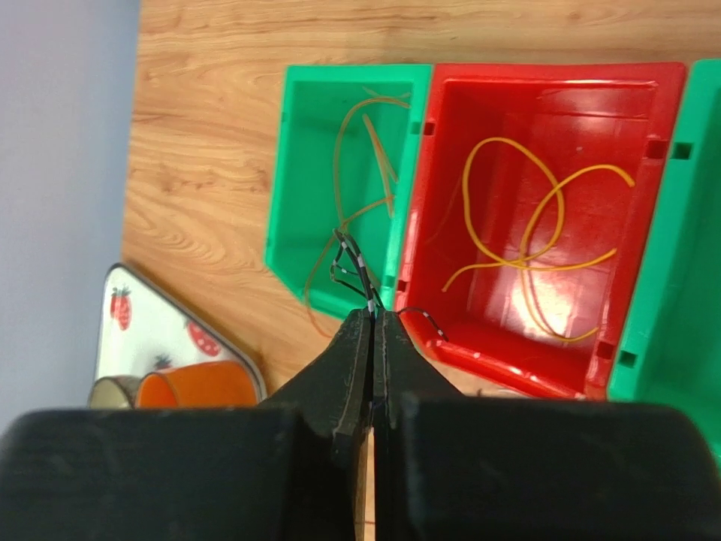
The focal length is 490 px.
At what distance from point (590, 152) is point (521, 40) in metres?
0.089

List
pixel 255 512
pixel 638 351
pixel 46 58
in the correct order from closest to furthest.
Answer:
pixel 255 512 → pixel 638 351 → pixel 46 58

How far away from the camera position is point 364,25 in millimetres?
389

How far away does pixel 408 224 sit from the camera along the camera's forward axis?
27.5 centimetres

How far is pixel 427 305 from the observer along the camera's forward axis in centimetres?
29.7

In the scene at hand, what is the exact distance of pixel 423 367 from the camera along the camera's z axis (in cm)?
9.7

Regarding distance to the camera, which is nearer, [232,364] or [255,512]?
[255,512]

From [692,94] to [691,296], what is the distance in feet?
0.387

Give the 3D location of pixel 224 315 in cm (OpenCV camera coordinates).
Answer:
(-14.7, 4.9, 53.2)

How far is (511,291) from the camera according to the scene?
0.319m

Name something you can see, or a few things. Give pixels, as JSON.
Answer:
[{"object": "thin black cable", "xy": [354, 264]}, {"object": "brown cable", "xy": [381, 158]}, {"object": "red bin", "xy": [573, 113]}, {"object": "yellow cable", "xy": [528, 226]}]

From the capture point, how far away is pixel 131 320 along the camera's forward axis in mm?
662

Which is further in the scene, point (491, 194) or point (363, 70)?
point (491, 194)

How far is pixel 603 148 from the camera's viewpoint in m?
0.277

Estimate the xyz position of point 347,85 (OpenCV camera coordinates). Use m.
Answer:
(-0.008, -0.118, 0.308)

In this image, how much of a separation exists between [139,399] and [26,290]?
1.056 ft

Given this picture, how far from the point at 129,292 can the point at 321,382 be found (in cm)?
64.8

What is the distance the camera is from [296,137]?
0.340 meters
